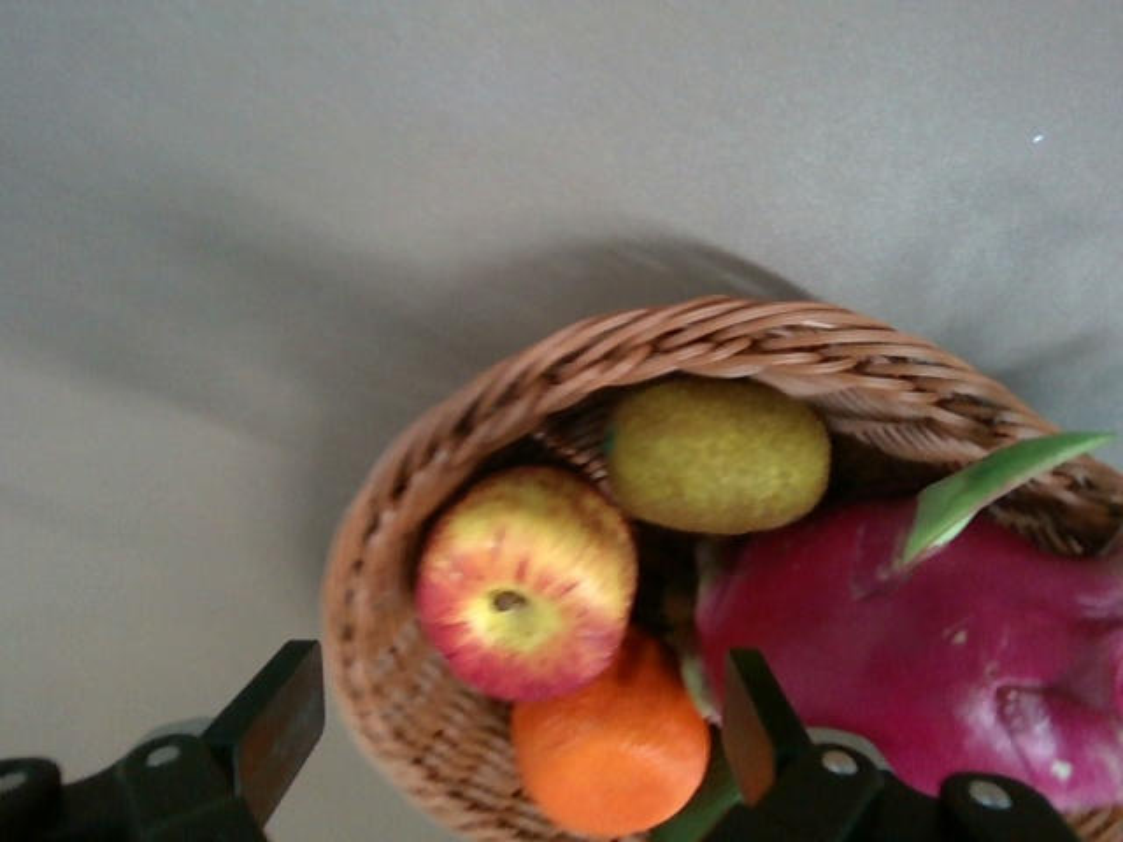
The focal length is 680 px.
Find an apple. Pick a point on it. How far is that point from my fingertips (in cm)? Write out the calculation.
Where the fingertips would meet: at (524, 685), depth ≈ 16.4 cm
Apple: at (529, 574), depth ≈ 19.7 cm
Forward = object depth − fingertip depth = 19.7 − 16.4 = 3.3 cm
Right of the fingertips ≈ -0.1 cm
Down from the fingertips ≈ -2.0 cm
Total distance = √(forward² + right² + down²) = √(3.3² + (-0.1)² + (-2.0)²) = 3.9 cm
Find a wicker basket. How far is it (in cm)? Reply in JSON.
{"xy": [899, 399], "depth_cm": 18.5}
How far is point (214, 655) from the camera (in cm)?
30.4
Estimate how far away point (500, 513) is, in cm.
20.0
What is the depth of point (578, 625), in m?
0.201
